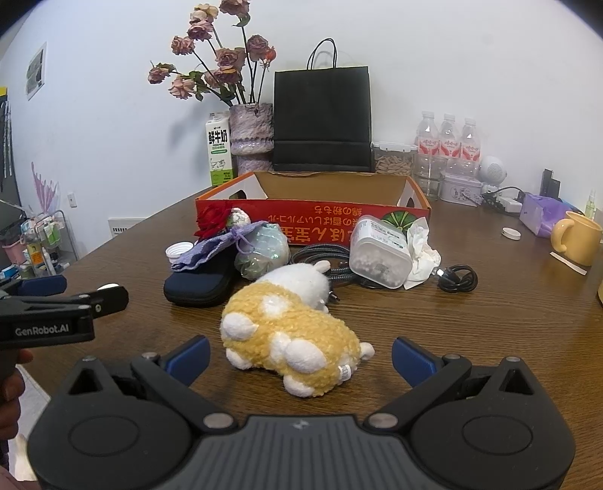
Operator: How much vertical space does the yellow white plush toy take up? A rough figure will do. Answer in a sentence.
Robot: It stands 0.06 m high.
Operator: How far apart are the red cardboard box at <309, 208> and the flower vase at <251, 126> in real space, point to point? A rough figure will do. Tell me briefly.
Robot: Looks like 0.47 m.
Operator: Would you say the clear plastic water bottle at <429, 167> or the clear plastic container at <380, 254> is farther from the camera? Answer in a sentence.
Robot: The clear plastic water bottle lies farther out.
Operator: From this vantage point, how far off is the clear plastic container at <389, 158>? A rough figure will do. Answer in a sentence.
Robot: It's roughly 0.63 m from the lens.
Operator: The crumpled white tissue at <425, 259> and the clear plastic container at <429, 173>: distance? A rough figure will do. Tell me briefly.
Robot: Looks like 0.42 m.
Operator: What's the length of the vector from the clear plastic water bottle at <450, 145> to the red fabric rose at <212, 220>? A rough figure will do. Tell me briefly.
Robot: Around 0.64 m.
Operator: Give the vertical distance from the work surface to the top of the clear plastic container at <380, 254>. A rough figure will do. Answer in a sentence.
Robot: Its top is 0.06 m up.
